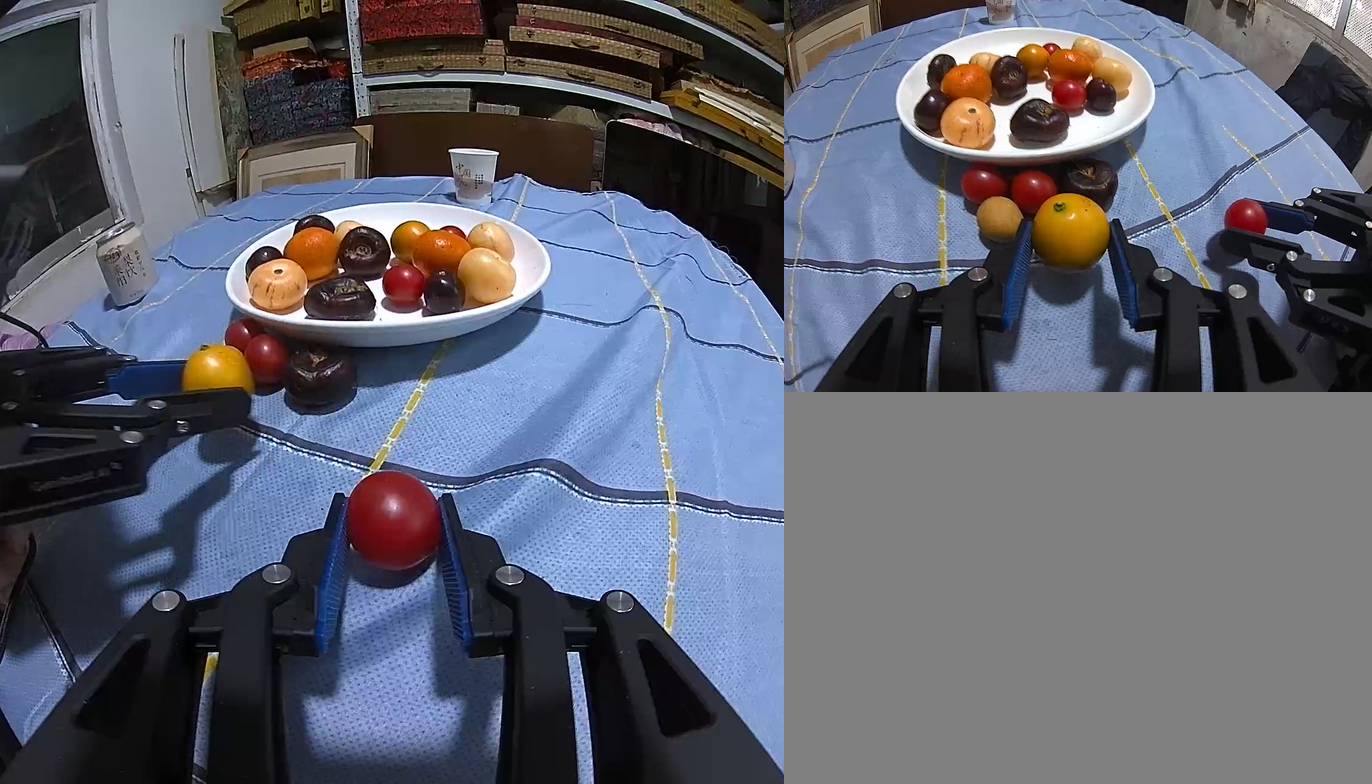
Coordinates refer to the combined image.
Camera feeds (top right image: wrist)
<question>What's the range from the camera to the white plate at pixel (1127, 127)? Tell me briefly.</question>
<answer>Looks like 17.7 centimetres.</answer>
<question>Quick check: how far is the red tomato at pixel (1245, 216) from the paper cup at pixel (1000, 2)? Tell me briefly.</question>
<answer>Around 50.3 centimetres.</answer>
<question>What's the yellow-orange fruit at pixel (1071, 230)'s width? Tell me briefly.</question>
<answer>3.6 centimetres or so.</answer>
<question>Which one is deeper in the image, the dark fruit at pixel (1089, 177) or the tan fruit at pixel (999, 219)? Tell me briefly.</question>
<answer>The dark fruit, by depth.</answer>
